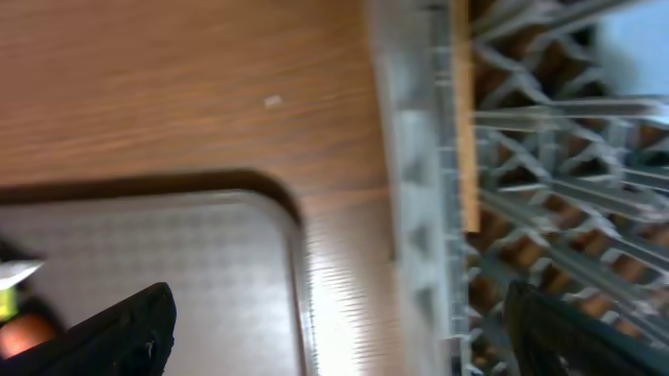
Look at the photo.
fingertip offset to the rack at (439,157):
Right 49 mm, then up 19 mm, then forward 74 mm.
